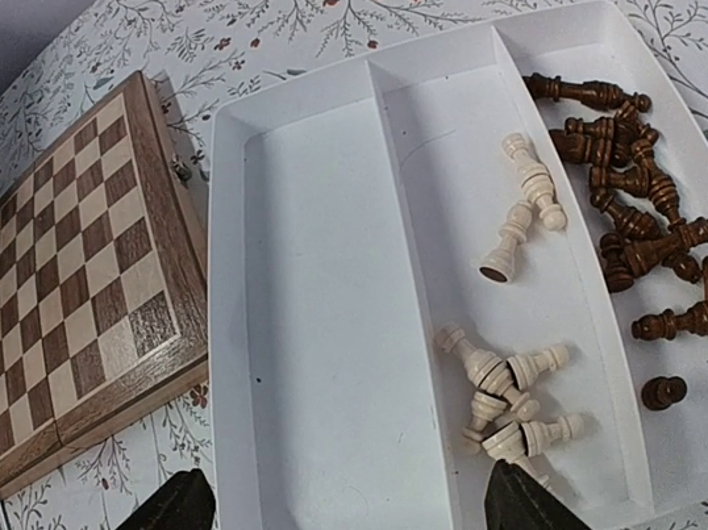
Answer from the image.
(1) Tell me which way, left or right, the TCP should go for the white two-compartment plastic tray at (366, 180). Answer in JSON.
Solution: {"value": "right"}
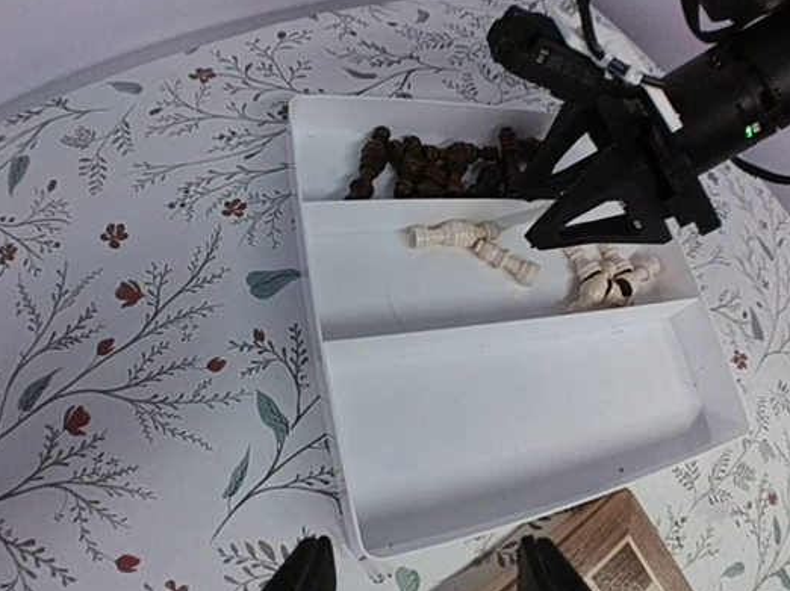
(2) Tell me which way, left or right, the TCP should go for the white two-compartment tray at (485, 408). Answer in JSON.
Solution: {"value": "right"}
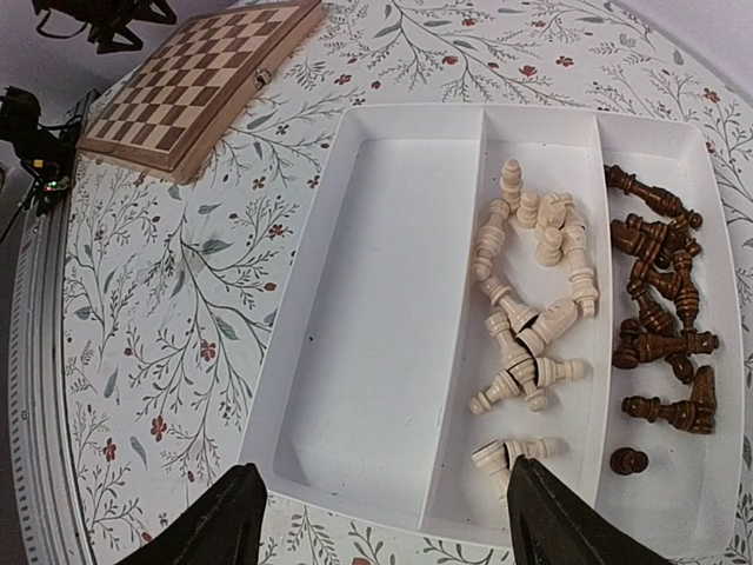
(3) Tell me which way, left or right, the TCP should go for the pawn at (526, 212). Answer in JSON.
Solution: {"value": "right"}
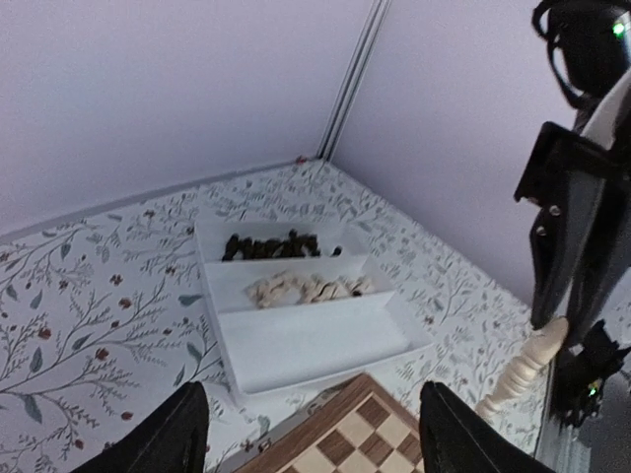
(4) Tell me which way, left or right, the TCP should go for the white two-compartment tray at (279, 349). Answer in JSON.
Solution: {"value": "left"}
